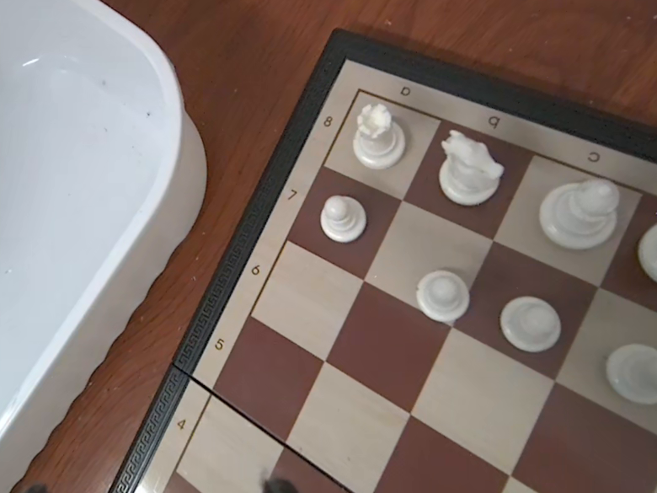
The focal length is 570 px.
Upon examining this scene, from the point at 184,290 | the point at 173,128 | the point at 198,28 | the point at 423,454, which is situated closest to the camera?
the point at 173,128

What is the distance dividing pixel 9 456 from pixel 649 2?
281 millimetres

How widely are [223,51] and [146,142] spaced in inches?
2.17

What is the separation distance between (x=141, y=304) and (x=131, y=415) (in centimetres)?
4.5

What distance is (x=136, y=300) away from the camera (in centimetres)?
23.3

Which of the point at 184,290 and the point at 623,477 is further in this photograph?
the point at 184,290

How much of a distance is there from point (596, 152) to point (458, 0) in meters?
0.080

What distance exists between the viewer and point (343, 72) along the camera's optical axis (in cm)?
23.8

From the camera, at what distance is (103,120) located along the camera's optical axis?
0.263m

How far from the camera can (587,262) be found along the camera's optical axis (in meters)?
0.216

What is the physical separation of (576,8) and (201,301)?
17.8 cm

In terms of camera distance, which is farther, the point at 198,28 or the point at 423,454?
the point at 198,28

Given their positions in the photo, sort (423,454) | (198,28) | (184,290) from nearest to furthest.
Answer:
1. (423,454)
2. (184,290)
3. (198,28)

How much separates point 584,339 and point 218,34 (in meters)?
0.185

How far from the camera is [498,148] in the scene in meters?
0.226

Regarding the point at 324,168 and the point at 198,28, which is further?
the point at 198,28

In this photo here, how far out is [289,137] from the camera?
237 mm

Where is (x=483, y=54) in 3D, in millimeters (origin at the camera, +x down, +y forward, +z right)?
(-72, 248, 58)

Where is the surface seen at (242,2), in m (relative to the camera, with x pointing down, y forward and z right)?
(-0.111, 0.268, -0.042)

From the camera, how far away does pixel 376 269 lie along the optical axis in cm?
22.4

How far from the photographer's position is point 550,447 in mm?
209

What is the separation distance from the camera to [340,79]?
237 millimetres

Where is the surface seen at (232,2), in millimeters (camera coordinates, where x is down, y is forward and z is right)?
(-112, 269, -47)
